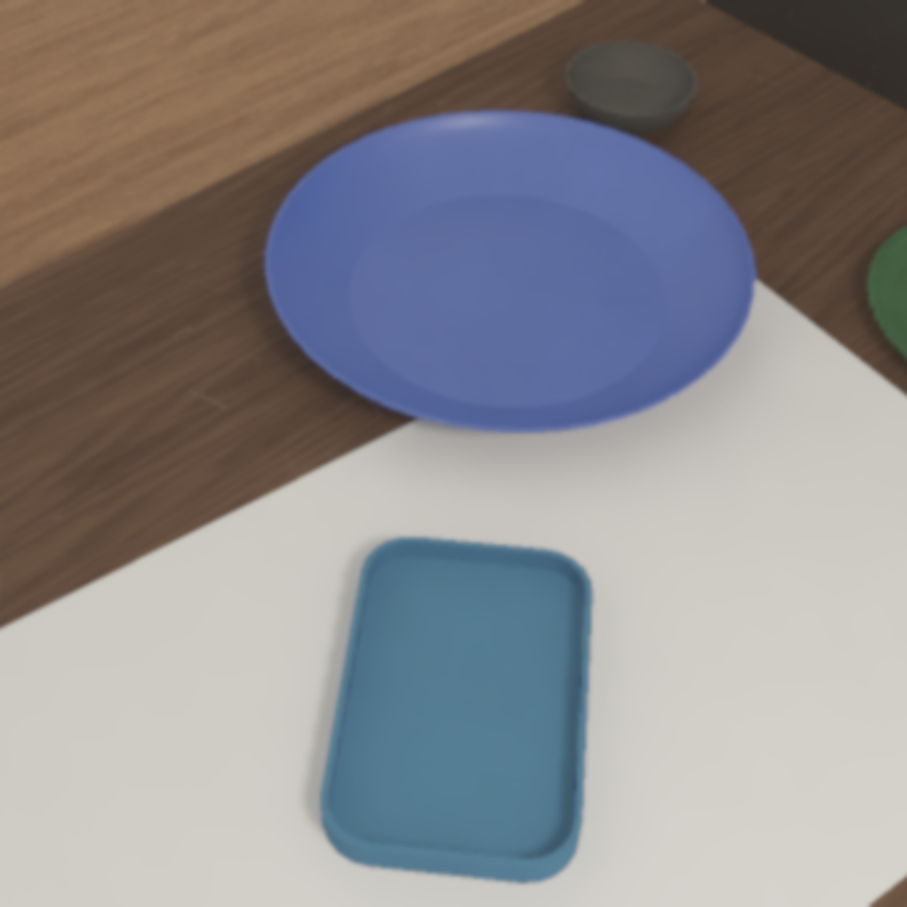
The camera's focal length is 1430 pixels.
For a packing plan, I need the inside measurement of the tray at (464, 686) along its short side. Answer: 82 millimetres
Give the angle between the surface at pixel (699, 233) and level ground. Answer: 34 degrees
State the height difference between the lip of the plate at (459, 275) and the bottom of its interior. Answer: 24 millimetres
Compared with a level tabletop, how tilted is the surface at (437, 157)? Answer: 33 degrees
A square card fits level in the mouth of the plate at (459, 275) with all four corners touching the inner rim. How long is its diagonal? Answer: 215 millimetres
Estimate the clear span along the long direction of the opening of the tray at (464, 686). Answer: 125 millimetres
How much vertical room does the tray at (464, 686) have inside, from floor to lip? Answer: 10 millimetres
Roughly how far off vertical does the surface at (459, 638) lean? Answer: 90 degrees
